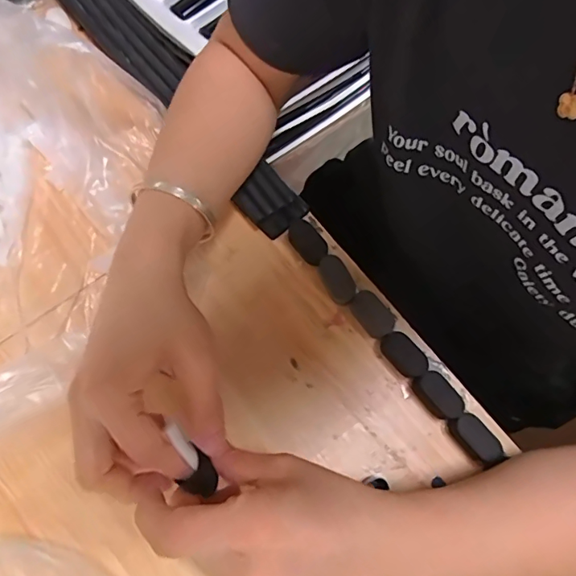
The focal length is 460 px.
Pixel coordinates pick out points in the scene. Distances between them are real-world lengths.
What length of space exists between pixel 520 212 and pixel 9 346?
356mm

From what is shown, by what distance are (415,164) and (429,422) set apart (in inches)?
7.32

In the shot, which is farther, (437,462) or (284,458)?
(437,462)

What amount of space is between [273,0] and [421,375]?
10.84 inches

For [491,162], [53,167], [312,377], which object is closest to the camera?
[491,162]

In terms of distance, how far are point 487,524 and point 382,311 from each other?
15.5 centimetres

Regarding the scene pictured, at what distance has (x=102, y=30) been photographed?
42.5cm

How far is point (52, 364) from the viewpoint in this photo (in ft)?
0.960

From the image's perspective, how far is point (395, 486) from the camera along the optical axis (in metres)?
0.323

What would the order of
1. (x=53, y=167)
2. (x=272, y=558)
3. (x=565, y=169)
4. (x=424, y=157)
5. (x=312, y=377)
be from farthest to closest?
(x=53, y=167) > (x=312, y=377) > (x=424, y=157) > (x=565, y=169) > (x=272, y=558)

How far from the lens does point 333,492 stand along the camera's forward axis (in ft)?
0.748

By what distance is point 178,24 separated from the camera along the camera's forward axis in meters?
0.467

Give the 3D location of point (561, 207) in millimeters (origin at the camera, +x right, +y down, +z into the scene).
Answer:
(141, -42, 239)

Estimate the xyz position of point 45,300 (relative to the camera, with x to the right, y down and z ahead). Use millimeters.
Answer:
(-184, 9, 351)

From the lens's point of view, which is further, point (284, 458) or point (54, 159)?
point (54, 159)

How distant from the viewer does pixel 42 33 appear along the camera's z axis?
32.6cm

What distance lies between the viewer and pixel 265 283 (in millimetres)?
363

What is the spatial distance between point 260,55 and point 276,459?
271mm

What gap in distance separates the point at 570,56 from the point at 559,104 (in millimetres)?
20

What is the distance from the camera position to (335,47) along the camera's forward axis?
0.326 m

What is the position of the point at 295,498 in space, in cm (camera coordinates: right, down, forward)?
(0.4, 9.6, 21.2)

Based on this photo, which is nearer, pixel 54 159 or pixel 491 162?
pixel 491 162

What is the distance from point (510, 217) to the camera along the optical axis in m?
0.278
